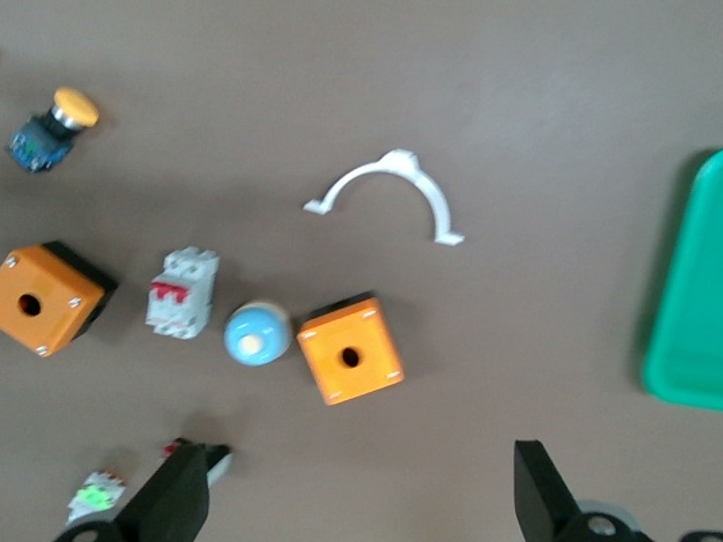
Do you disagree or agree: the gripper isn't to the right of the blue dome in the wrist camera image. Format: JSON Answer: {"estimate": "disagree"}
If the white clip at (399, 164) were slid straight toward the blue dome, would it move right or left across the image? Format: JSON Answer: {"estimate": "left"}
